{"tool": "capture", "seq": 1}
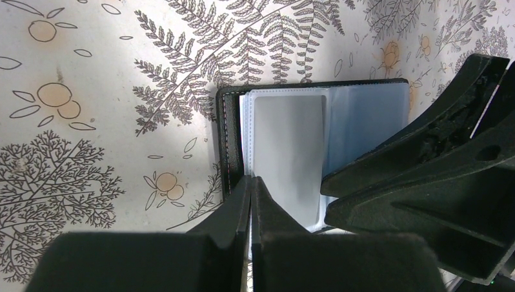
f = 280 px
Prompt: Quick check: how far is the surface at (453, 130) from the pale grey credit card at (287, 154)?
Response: 9.7 cm.

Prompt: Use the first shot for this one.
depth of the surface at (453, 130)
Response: 15.9 cm.

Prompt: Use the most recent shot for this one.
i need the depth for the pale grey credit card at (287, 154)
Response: 16.8 cm.

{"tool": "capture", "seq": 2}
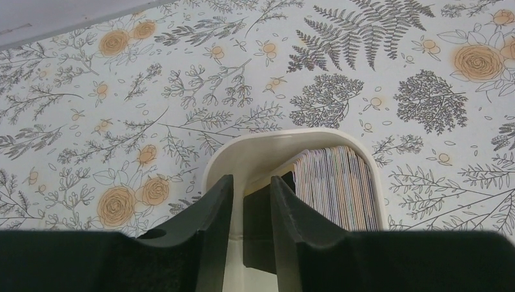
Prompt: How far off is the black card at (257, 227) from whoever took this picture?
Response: 19.6 cm.

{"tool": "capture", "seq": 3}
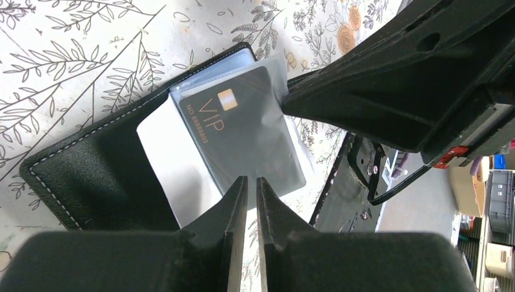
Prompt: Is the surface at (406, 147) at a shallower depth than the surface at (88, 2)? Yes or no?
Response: No.

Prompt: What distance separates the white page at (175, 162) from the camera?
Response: 16.2 cm.

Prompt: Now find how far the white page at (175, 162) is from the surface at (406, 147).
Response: 13.3 cm.

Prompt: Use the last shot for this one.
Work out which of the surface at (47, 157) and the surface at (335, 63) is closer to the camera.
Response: The surface at (47, 157).

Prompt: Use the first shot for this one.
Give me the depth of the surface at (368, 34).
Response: 19.2 cm.

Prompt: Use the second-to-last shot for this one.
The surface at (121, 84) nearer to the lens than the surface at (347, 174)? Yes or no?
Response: No.

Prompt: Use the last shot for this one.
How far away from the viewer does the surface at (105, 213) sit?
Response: 13.7 cm.

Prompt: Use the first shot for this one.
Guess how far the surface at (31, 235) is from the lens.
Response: 11.4 cm.

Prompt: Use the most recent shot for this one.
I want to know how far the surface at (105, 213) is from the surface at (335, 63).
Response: 14.4 cm.

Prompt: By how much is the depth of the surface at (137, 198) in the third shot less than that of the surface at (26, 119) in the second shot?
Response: 16.7 cm.

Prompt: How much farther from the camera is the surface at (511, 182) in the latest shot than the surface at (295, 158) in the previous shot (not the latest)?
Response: 315.5 cm.

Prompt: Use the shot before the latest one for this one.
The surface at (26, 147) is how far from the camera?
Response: 30.1 cm.

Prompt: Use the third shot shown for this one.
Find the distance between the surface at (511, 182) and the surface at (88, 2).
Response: 452.1 cm.

